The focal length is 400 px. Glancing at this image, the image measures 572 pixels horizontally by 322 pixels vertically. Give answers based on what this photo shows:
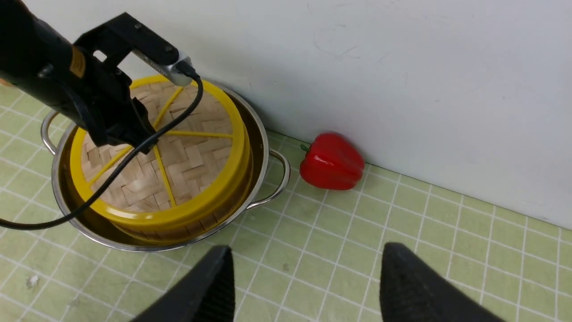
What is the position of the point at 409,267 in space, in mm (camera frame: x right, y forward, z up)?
(28, 98, -24)

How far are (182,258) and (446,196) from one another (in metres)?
0.40

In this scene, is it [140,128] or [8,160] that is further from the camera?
[8,160]

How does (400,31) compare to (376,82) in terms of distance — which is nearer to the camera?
(400,31)

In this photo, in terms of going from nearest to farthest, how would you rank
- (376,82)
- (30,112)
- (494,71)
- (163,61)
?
(163,61) < (494,71) < (376,82) < (30,112)

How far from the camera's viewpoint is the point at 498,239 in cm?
58.3

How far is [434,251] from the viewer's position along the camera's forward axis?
567 mm

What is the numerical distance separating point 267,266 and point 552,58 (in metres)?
0.40

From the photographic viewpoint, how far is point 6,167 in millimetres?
605

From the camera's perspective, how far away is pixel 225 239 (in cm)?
56.2

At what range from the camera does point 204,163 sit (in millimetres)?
510

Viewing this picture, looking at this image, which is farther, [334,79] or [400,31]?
[334,79]

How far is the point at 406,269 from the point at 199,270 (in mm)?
50

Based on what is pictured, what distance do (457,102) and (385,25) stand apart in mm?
132

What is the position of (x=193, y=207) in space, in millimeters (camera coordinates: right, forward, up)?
(-122, 489, -48)

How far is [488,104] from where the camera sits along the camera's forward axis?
1.536 feet

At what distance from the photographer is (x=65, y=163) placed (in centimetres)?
53.6

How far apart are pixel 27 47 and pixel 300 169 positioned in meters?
0.38

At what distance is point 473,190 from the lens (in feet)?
1.99

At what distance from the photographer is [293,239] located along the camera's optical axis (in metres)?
0.57

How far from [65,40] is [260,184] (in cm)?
27.3

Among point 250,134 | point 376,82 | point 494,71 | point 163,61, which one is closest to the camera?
point 163,61

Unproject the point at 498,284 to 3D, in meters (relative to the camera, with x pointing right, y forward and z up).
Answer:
(0.274, 0.547, -0.156)
